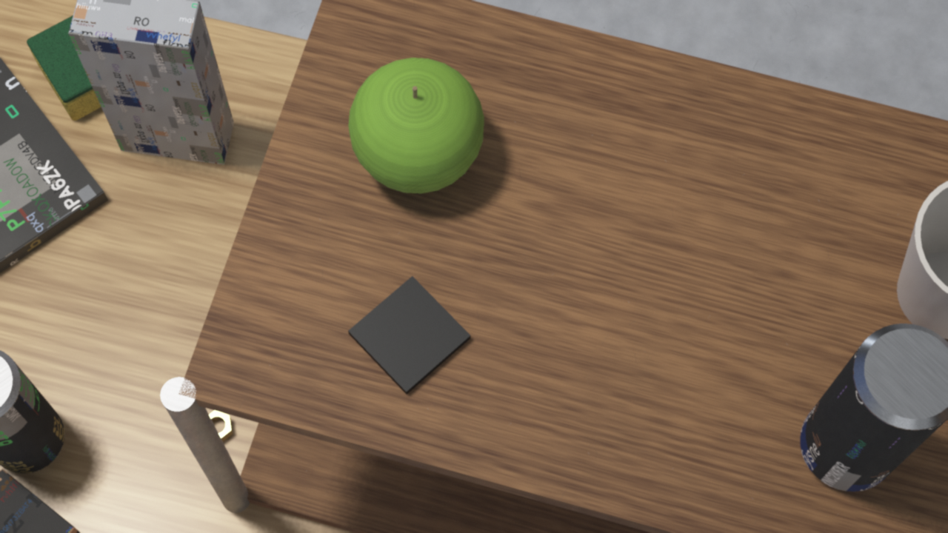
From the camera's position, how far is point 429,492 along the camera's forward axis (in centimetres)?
111.7

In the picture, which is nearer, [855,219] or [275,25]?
[855,219]

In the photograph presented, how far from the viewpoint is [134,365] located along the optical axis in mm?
1162

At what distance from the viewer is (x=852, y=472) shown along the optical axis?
83.3 centimetres

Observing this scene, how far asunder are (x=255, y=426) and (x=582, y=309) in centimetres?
33.5

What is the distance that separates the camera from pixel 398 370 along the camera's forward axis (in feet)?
2.912

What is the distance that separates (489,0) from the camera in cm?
212.6

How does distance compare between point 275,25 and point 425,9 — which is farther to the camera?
point 275,25

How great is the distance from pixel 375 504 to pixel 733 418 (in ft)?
1.054

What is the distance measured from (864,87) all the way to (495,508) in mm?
1164

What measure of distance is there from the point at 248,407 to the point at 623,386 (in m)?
0.209

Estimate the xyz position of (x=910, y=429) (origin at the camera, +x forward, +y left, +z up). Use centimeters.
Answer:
(75.1, -20.5, -7.7)

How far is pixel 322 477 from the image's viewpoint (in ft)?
3.673

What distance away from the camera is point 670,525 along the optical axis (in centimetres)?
86.4

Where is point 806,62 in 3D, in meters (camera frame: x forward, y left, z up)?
(2.099, -0.437, 0.268)

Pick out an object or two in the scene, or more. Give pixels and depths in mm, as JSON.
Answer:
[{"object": "box", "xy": [155, 76], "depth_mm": 1096}]

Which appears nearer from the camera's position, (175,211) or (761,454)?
(761,454)

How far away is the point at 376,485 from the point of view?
1.118 metres
